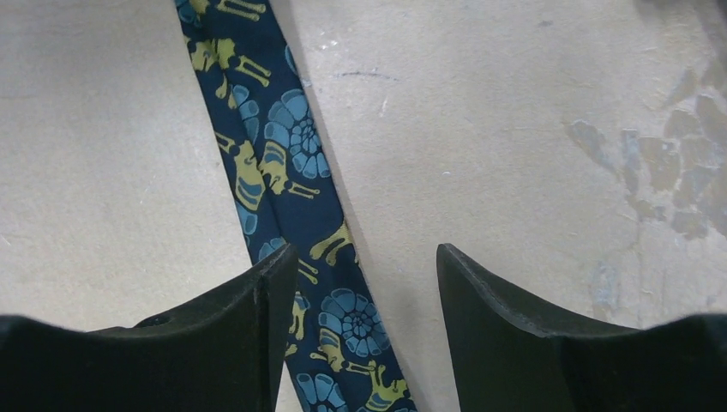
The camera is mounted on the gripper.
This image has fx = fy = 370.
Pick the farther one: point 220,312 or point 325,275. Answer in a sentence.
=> It would be point 325,275.
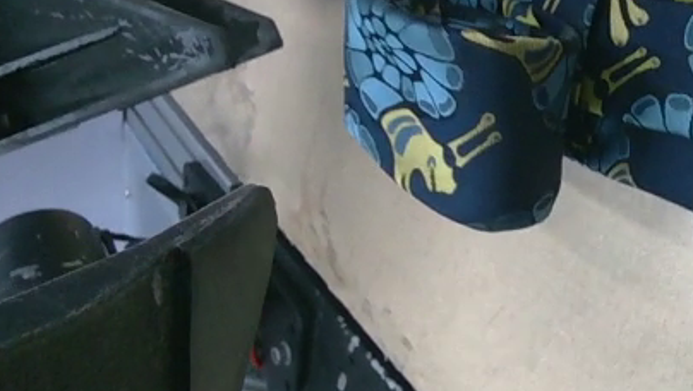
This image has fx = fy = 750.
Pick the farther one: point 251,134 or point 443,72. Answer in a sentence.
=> It would be point 251,134.
